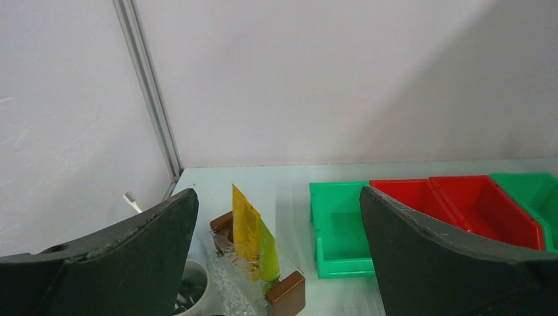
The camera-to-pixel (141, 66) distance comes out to 0.626 metres.
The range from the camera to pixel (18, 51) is 0.361 metres.
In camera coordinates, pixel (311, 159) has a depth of 0.775 metres.
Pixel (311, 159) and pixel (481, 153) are 0.459 metres apart.
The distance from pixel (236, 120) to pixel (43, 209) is 0.425 metres.
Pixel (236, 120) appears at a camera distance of 0.715 metres.
